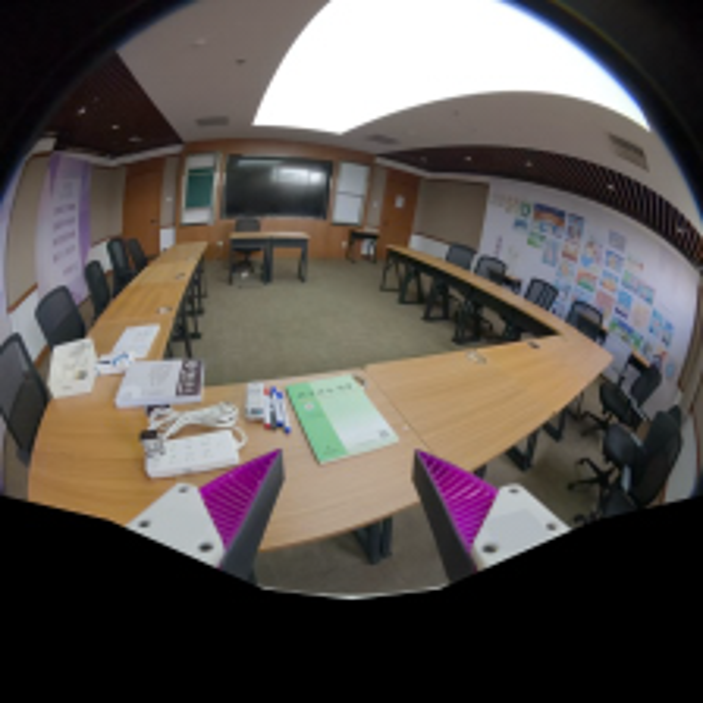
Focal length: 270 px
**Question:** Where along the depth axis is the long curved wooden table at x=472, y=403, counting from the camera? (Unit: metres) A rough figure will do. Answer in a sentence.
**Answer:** The distance from the camera to the long curved wooden table at x=472, y=403 is 0.83 metres.

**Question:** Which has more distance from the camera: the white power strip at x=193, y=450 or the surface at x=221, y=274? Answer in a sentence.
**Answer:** Looking at the surface at x=221, y=274 and the white power strip at x=193, y=450, the one further back is the surface at x=221, y=274.

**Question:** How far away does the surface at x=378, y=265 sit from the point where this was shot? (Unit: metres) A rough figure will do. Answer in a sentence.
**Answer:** From where the picture was taken, the surface at x=378, y=265 is about 6.25 metres away.

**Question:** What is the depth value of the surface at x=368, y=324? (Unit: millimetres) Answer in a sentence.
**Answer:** From the viewpoint of this photo, the surface at x=368, y=324 is 3115 millimetres away.

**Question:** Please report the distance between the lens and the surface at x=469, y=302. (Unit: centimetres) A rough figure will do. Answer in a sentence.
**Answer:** The z-distance from the camera to the surface at x=469, y=302 is 312 centimetres.

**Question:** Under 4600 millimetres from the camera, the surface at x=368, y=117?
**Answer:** Yes

